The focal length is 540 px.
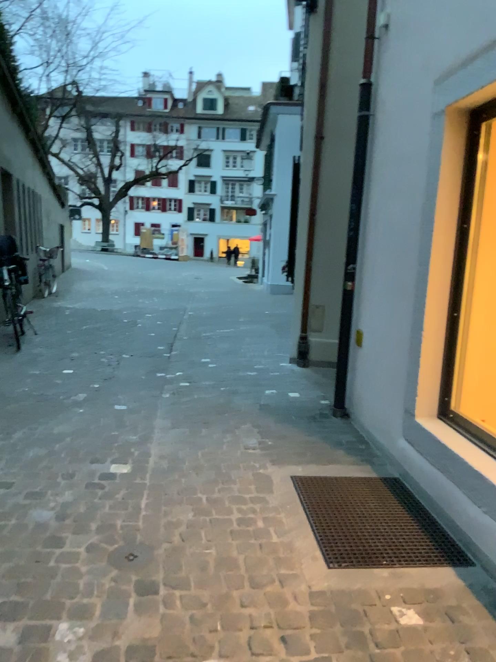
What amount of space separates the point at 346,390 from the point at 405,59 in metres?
2.40

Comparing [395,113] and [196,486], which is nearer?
[196,486]

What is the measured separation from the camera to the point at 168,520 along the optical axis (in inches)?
101

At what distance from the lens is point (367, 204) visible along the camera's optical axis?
4199mm

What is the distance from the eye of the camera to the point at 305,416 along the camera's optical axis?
168 inches

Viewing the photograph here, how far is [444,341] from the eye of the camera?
120 inches

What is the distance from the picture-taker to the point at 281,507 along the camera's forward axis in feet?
9.07

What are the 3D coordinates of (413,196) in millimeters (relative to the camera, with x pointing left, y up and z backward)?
(-990, 756, -3238)

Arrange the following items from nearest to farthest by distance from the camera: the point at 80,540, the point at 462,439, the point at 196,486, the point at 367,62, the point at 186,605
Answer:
the point at 186,605 < the point at 80,540 < the point at 462,439 < the point at 196,486 < the point at 367,62

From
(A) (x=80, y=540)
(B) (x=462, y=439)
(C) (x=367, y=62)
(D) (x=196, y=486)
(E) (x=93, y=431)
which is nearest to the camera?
(A) (x=80, y=540)

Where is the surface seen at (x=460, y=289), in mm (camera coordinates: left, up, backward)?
(-1154, 185, -2951)

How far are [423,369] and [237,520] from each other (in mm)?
1366

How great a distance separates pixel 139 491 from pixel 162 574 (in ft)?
2.42

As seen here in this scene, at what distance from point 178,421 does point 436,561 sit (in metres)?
2.14

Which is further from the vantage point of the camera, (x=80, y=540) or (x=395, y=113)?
(x=395, y=113)

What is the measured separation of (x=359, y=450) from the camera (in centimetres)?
364

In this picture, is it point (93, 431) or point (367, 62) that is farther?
point (367, 62)

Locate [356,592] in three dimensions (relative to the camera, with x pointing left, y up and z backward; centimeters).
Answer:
(-42, -103, -210)

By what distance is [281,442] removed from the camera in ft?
12.1

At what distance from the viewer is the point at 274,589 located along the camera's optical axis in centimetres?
209

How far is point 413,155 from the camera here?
3260 millimetres

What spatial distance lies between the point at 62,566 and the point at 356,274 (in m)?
3.06

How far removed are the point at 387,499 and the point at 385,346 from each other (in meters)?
1.04
